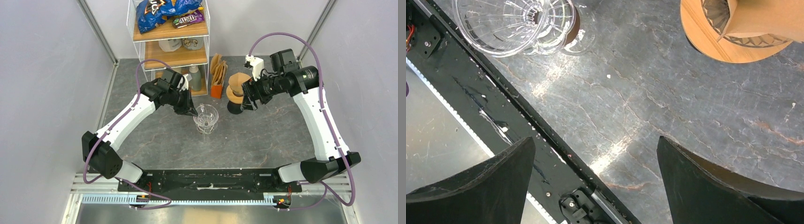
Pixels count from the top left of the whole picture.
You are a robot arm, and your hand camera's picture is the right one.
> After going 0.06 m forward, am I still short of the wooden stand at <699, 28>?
Yes
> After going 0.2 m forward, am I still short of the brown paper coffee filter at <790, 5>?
No
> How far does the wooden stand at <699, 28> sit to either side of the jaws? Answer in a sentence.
The left/right displacement of the wooden stand at <699, 28> relative to the tool tip is 108 mm to the right.
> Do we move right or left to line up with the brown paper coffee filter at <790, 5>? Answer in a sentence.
The brown paper coffee filter at <790, 5> lies to the gripper's right.
